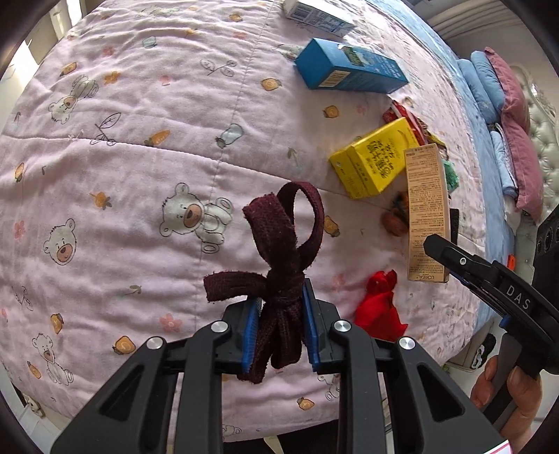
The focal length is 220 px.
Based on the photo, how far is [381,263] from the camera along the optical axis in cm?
22.7

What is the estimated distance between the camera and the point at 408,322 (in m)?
0.256

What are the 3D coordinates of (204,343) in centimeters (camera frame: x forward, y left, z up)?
(6.7, 2.7, -3.9)

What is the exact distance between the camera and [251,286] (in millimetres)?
97

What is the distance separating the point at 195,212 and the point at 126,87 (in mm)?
144

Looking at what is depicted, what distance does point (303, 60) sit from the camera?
0.589 feet

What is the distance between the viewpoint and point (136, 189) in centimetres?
13.3

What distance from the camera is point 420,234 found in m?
0.155

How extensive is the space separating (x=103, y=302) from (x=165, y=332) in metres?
0.057

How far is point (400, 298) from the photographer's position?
0.242 metres

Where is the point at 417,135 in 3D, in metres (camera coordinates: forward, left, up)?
(0.207, -0.170, 0.122)

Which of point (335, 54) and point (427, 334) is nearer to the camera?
point (335, 54)

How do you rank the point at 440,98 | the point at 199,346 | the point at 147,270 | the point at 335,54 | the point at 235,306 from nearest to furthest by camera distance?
the point at 199,346 < the point at 235,306 < the point at 147,270 < the point at 335,54 < the point at 440,98

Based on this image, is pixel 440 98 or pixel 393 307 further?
pixel 440 98

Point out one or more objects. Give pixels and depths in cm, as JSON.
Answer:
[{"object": "pink bear-print quilt", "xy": [140, 175], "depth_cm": 13.4}, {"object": "gold box", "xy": [426, 210], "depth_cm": 15.2}, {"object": "knotted dark maroon fabric strap", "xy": [283, 244], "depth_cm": 8.8}]

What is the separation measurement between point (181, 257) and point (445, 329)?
46.9 centimetres

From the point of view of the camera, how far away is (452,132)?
34.9 cm

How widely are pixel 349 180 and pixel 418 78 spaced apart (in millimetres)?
426
